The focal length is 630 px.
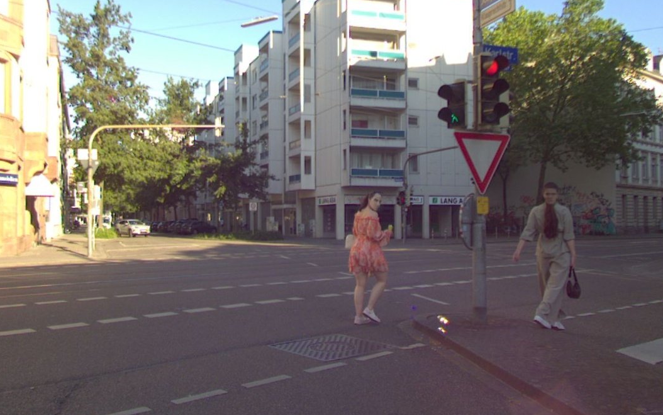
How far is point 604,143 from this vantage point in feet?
170

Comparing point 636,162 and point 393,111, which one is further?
point 636,162

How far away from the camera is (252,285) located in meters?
13.4

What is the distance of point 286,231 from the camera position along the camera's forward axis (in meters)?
55.9

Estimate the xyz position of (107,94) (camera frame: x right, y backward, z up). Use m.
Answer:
(-19.04, -51.49, 9.39)

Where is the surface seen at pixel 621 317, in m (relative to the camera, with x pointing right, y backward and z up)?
(4.28, -9.97, -1.58)

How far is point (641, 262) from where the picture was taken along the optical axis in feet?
77.2

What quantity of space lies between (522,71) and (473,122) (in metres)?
6.77

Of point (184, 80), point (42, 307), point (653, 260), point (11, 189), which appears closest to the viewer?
point (42, 307)

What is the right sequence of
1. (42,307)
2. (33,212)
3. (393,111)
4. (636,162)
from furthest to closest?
(636,162)
(393,111)
(33,212)
(42,307)

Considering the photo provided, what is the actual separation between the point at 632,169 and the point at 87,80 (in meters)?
49.2

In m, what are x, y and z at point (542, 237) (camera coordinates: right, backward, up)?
(2.49, -7.84, -0.35)

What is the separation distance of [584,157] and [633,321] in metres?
47.8

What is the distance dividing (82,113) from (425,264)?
126 ft

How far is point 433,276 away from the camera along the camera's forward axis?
16014 millimetres

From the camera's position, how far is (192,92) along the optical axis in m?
71.9

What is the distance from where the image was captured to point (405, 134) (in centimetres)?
4595

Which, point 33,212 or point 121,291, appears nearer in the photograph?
point 121,291

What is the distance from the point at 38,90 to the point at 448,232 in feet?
103

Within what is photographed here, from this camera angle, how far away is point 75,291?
12336 mm

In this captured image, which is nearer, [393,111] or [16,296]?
[16,296]

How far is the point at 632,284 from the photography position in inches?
600

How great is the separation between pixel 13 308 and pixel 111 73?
165ft
